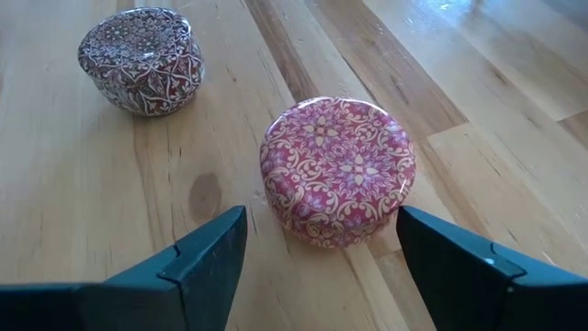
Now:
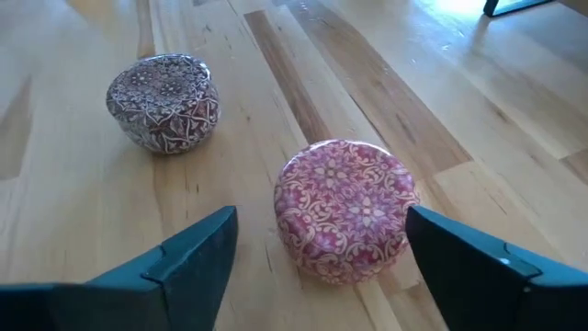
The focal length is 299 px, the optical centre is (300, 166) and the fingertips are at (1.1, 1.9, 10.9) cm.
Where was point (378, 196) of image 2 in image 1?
[371, 153]
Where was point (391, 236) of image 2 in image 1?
[385, 194]
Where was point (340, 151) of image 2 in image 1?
[330, 108]
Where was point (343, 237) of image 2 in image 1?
[334, 196]
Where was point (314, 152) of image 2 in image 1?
[303, 109]
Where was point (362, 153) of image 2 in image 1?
[354, 109]
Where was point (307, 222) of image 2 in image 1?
[295, 181]
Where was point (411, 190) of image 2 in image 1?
[405, 147]
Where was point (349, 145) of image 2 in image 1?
[340, 102]
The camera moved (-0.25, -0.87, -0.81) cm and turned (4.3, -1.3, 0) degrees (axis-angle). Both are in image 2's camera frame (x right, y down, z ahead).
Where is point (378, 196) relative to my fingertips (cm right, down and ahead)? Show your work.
Same point in image 1: (371, 153)
Lens distortion: small
Without the rotation = (371, 153) rotated by (-4.3, 1.3, 0) degrees = (378, 175)
Parallax in y = 175 - 196 = -21 px
Pixels from centre = 175 - 166 = 9 px
Depth = (focal length * move down - pixels from centre * move ahead) / parallax = (299 * (-0.87) - 9 * (-0.81)) / (-21) = (-260.13 - (-7.29)) / (-21) = -252.84 / (-21) = 12.0 cm
Right of the camera = (x - centre x) * depth / focal length = (378 - 300) * 12.0 / 299 = 3.1 cm
Down from the camera = (y - centre y) * depth / focal length = (196 - 166) * 12.0 / 299 = 1.2 cm
From the fingertips = (right, down, depth) - fingertips = (3.1, 1.2, 12.0) - (1.1, 1.9, 10.9) = (2.0, -0.7, 1.1) cm
Between the fingers? maybe
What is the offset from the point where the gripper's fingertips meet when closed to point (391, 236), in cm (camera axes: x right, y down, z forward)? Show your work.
Same point in image 1: (385, 194)
Lens distortion: small
Without the rotation = (385, 194) rotated by (-4.3, 1.3, 0) degrees = (393, 217)
Parallax in y = 217 - 236 = -19 px
Pixels from centre = 217 - 166 = 51 px
Depth = (focal length * move down - pixels from centre * move ahead) / parallax = (299 * (-0.87) - 51 * (-0.81)) / (-19) = (-260.13 - (-41.31)) / (-19) = -218.82 / (-19) = 11.5 cm
Right of the camera = (x - centre x) * depth / focal length = (391 - 300) * 11.5 / 299 = 3.5 cm
Down from the camera = (y - centre y) * depth / focal length = (236 - 166) * 11.5 / 299 = 2.7 cm
From the fingertips = (right, down, depth) - fingertips = (3.5, 2.7, 11.5) - (1.1, 1.9, 10.9) = (2.4, 0.8, 0.6) cm
Between the fingers? maybe
